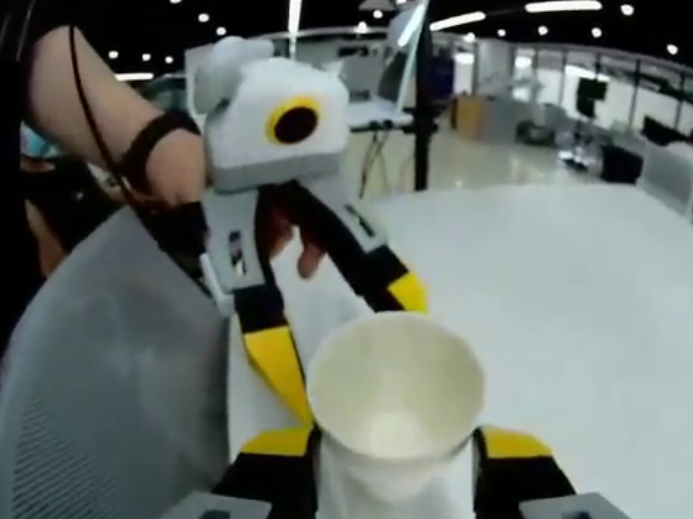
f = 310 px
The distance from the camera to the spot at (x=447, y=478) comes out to 0.167 meters.
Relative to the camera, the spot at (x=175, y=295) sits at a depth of 0.282 meters.
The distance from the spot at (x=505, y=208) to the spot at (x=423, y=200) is 0.157 meters.
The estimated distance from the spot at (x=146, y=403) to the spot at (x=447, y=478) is 0.236 meters.
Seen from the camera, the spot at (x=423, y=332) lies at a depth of 0.151 meters.
